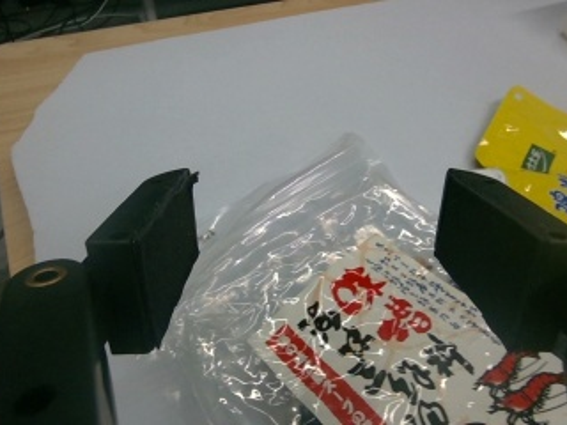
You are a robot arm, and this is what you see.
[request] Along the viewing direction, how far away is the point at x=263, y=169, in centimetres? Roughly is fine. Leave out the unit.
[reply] 27
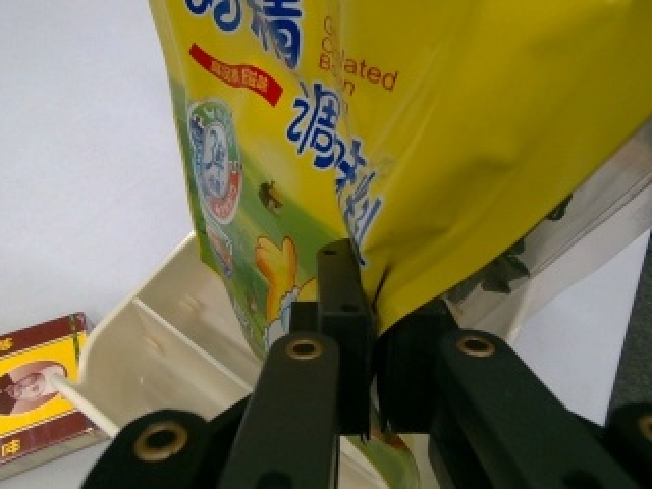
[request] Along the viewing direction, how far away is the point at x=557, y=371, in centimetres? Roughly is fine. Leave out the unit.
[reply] 26
